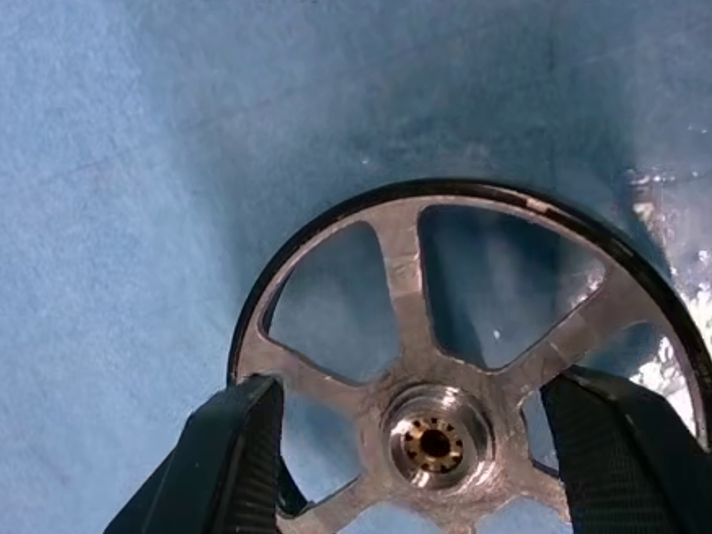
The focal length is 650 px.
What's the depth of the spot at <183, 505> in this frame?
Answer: Its depth is about 0.068 metres.
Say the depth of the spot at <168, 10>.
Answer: 0.119 metres or so.
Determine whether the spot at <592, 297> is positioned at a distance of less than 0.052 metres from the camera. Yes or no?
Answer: No.
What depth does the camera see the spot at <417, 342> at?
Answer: Maybe 0.109 metres.
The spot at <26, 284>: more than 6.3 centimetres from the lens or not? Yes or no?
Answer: Yes.
